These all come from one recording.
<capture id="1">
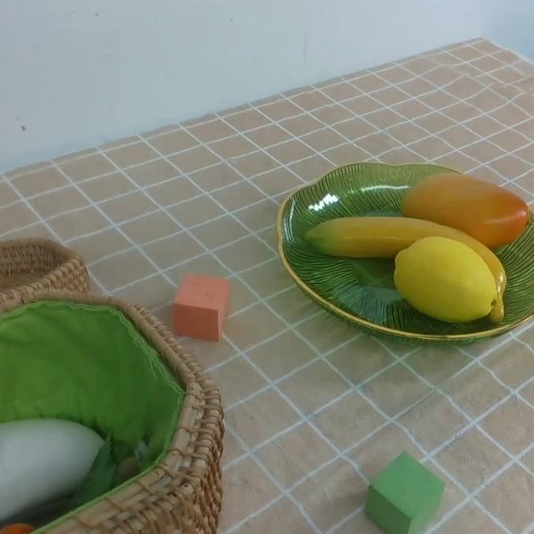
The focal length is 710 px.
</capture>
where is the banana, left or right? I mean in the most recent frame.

right

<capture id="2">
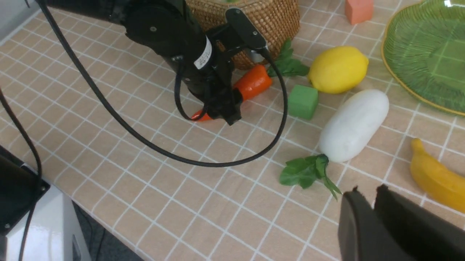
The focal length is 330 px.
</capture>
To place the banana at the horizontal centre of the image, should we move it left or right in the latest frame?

left

